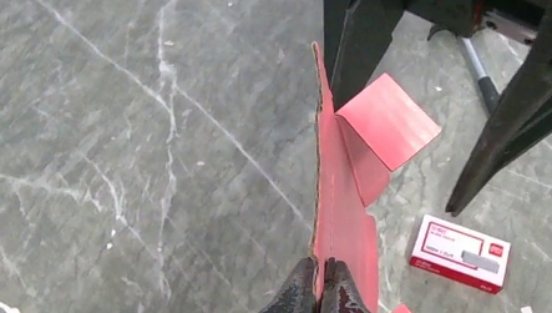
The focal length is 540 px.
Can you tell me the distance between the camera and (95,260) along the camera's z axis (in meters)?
0.395

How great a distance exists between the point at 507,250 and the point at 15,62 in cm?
44.2

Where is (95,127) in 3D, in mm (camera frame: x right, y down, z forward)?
(-145, -22, 466)

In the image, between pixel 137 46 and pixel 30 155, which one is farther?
pixel 137 46

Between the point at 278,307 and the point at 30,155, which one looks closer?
the point at 278,307

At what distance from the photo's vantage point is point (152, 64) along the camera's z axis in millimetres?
507

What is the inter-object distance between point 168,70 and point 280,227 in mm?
188

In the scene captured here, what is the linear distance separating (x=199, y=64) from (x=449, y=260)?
0.924 feet

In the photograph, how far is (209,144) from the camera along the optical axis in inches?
17.88

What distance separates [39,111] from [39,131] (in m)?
0.022

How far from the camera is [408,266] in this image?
0.385 meters

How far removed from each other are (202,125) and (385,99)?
30.5 cm

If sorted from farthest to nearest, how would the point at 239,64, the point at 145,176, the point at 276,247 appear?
the point at 239,64 > the point at 145,176 > the point at 276,247

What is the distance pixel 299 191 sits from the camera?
0.426m

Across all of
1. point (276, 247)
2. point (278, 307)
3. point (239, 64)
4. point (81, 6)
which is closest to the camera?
point (278, 307)

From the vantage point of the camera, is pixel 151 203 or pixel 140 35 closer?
pixel 151 203

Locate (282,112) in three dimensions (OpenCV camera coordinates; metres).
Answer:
(0.007, -0.037, 0.473)

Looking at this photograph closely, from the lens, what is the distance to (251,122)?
0.467 meters

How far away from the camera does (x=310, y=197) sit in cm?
42.3

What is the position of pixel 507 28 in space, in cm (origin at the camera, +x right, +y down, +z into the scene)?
(10.9, -6.0, 24.6)

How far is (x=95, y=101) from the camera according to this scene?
48.2cm

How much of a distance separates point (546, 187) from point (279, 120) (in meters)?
0.232

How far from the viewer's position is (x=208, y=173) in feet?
1.435
